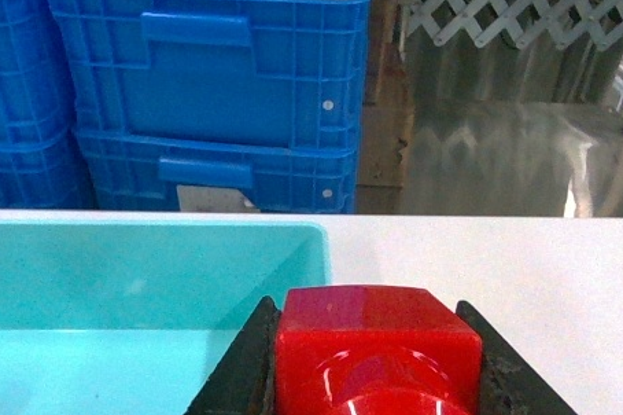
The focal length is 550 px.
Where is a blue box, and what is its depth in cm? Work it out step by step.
Pixel: (190, 65)
Edges: (74, 81), (367, 42)
Apparent size = √((367 - 74)² + (81 - 42)²) = 296 px
True size ≈ 30.5 cm
Distance = focal length · true size / apparent size = 550 · 30.5 / 296 = 56.7 cm
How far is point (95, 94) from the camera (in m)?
0.577
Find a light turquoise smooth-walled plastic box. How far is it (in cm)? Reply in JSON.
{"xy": [67, 340], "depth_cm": 41.6}
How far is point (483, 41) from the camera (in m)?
1.429
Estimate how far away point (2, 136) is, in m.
0.571
